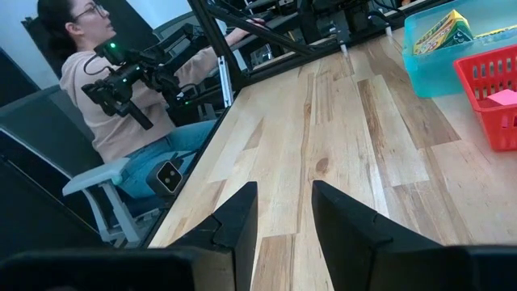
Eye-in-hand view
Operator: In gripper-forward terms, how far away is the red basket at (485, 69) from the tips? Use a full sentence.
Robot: Looking down the gripper's axis, the fingertips are behind the red basket by 20.9 centimetres.
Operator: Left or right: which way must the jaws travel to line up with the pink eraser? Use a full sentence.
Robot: From the hand's current position, the pink eraser is to the right.
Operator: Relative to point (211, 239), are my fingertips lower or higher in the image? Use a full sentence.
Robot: In the image, the fingertips appear higher than point (211, 239).
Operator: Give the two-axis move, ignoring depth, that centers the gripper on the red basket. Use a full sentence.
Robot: In the wrist camera view, aligning the jaws with the red basket takes a move of 24.0 centimetres right and 3.4 centimetres up.
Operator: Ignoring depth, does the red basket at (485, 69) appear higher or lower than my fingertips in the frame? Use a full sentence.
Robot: The red basket at (485, 69) is higher in the frame.
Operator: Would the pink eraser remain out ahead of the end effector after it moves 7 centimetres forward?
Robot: yes
